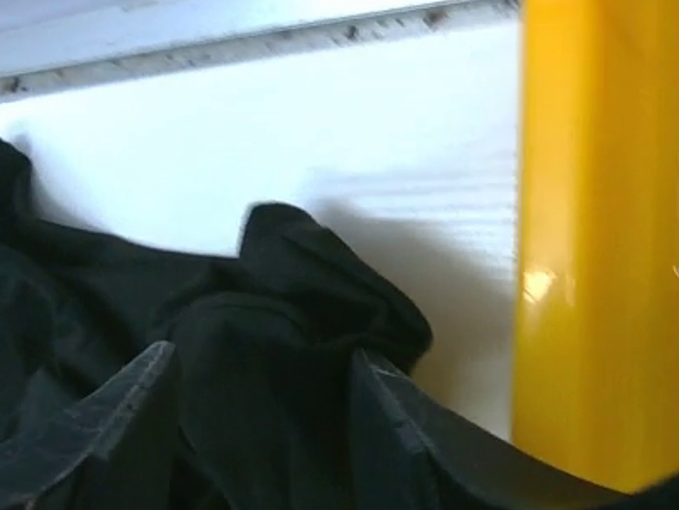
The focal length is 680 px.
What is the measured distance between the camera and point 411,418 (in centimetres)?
10.1

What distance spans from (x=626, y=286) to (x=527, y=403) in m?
0.04

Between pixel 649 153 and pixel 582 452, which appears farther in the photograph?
pixel 649 153

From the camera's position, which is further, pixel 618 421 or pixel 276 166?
pixel 276 166

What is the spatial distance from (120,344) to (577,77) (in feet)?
0.56

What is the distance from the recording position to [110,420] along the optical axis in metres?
0.10

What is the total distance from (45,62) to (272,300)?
0.15 metres

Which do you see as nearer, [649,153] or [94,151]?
[649,153]

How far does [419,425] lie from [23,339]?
0.636 feet

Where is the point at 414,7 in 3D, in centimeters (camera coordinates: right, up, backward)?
(2.0, 6.7, -18.6)

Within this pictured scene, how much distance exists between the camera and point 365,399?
12.9 cm

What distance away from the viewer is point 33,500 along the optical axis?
6.1cm

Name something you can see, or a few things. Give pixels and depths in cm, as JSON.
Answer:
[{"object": "yellow wall", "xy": [596, 177], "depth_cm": 11.6}]

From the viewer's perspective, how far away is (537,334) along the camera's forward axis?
11.5 cm

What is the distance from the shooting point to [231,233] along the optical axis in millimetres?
215

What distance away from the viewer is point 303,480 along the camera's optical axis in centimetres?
17.4

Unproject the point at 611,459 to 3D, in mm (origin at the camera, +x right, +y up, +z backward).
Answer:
(52, -39, -132)

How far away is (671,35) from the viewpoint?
5.72 inches
